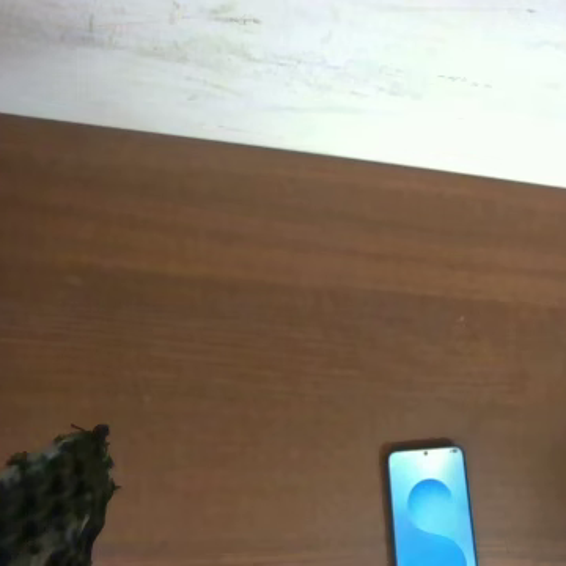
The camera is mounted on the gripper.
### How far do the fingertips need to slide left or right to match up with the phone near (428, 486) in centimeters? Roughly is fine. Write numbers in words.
seven centimetres right

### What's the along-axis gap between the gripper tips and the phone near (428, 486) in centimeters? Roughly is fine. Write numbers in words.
twenty-seven centimetres

